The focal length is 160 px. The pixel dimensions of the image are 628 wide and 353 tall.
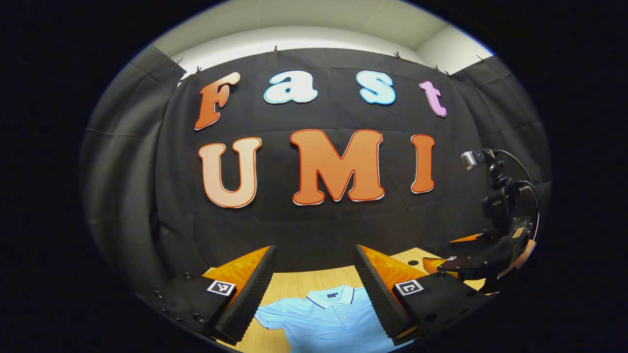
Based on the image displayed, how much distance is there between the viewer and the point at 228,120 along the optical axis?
0.586 m

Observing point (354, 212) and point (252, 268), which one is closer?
point (252, 268)

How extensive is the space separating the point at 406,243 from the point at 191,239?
112.8 cm

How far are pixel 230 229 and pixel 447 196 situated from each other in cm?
110.6

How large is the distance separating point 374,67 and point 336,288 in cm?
116.3

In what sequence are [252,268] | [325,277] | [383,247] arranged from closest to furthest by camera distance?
1. [252,268]
2. [325,277]
3. [383,247]

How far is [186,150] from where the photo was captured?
1.946ft

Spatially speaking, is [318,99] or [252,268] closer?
[252,268]

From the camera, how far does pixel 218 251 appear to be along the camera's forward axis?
0.589 metres

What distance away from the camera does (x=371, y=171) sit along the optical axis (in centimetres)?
59.1

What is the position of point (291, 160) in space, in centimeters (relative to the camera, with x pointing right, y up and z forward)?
(-8.2, 6.9, 58.1)

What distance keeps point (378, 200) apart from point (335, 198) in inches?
7.39

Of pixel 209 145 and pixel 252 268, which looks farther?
pixel 209 145

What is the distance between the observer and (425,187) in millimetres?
623

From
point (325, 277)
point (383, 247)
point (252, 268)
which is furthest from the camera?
point (383, 247)

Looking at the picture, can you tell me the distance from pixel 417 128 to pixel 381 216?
497 millimetres

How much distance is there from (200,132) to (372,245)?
101.7 cm

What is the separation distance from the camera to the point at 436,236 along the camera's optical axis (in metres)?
0.644

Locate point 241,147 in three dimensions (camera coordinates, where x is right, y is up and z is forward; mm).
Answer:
(-289, 134, 576)

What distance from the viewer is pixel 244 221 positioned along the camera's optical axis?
1.923 feet

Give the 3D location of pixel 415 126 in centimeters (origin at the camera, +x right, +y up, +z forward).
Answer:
(47.7, 27.5, 60.3)

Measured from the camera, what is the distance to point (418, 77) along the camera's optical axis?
59.0 cm

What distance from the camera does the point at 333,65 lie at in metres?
0.580
